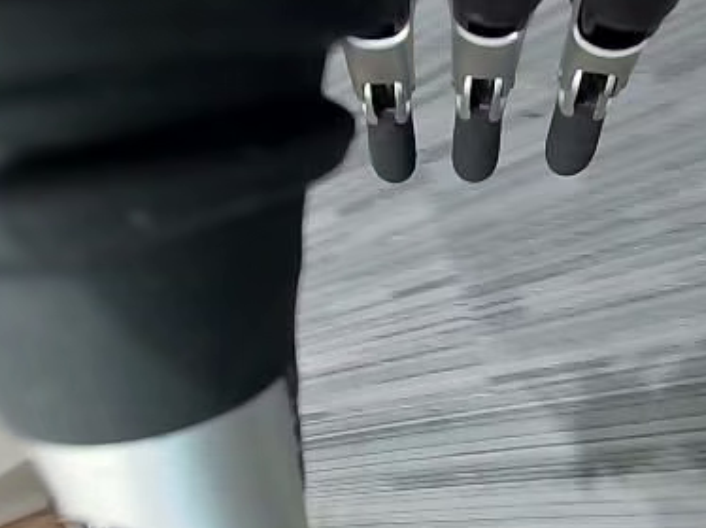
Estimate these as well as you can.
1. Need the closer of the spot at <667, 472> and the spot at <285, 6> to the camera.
The spot at <285, 6> is closer to the camera.
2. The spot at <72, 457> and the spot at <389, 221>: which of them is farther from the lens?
The spot at <389, 221>, it's more distant.
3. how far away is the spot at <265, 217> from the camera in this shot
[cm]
The spot at <265, 217> sits about 6.5 cm away.
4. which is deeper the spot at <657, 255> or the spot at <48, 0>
I'd go with the spot at <657, 255>.
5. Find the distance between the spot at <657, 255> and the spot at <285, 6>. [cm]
Roughly 53.9 cm.
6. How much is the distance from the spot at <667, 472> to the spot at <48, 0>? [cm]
Approximately 60.3 cm.
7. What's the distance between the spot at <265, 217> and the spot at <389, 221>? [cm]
Just about 65.0 cm.
